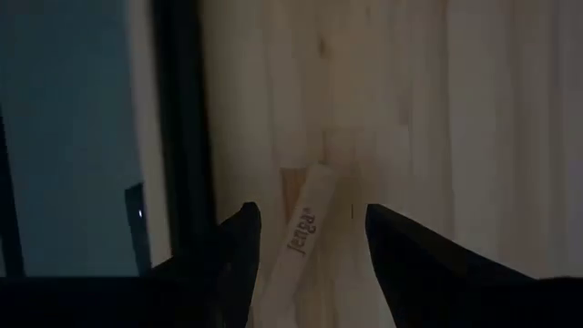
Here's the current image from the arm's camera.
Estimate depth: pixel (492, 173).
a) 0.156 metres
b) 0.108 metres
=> a
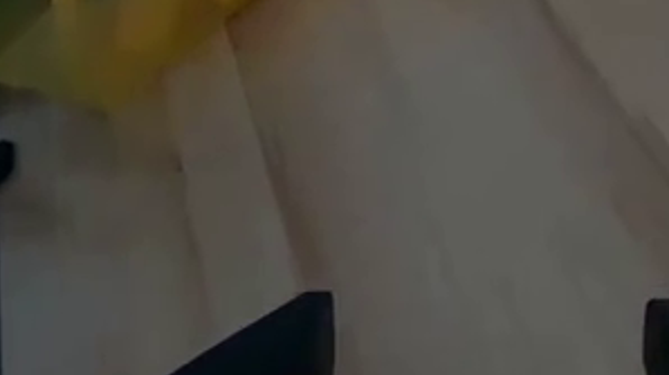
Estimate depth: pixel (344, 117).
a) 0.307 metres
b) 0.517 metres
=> a
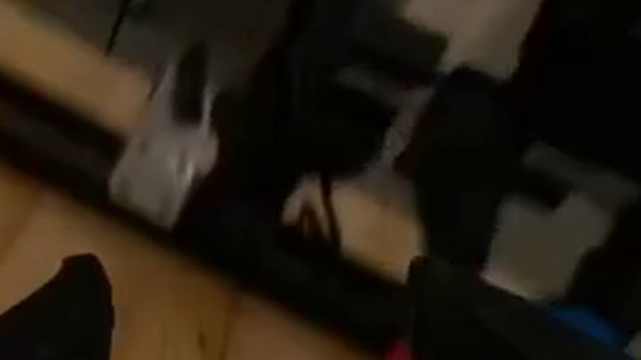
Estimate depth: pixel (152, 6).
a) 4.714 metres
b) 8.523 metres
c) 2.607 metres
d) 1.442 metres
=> c
